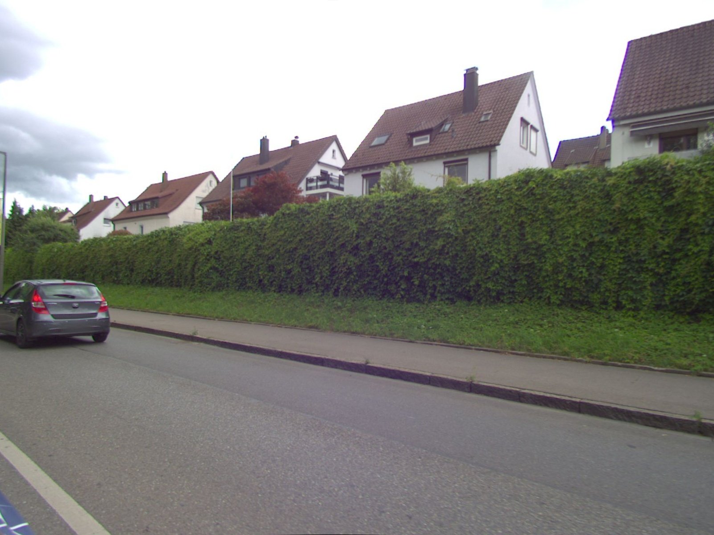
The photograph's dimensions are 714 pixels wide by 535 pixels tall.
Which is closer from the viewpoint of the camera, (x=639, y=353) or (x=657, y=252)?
(x=639, y=353)

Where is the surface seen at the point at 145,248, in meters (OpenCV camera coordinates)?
(-10.94, -0.98, 22.53)

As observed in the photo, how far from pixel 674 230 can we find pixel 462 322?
4.38 meters

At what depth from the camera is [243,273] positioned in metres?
17.2

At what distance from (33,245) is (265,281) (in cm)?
2982

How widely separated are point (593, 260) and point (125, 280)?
22.9 meters

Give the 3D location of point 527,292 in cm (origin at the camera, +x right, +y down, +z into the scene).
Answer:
(392, 55, 1050)

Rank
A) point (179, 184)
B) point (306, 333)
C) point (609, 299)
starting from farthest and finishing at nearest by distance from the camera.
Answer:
point (179, 184) → point (306, 333) → point (609, 299)

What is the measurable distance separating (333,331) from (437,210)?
13.4 ft

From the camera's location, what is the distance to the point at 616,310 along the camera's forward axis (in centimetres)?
922

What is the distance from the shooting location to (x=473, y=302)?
11.2 metres

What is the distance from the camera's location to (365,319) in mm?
11722

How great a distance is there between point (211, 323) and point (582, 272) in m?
10.2

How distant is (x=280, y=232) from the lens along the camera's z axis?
15.8 meters

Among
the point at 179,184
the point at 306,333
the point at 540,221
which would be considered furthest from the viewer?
the point at 179,184

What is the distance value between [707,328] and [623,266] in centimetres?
176

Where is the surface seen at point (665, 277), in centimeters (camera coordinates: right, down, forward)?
(590, 17, 883)

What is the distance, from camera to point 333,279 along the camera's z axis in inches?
564

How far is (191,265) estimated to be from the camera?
18985 millimetres

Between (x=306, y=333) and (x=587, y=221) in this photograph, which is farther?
(x=306, y=333)

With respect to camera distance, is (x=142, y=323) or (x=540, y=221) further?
(x=142, y=323)

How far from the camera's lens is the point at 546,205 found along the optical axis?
10314 millimetres

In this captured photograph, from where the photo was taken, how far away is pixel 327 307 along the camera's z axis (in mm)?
13166
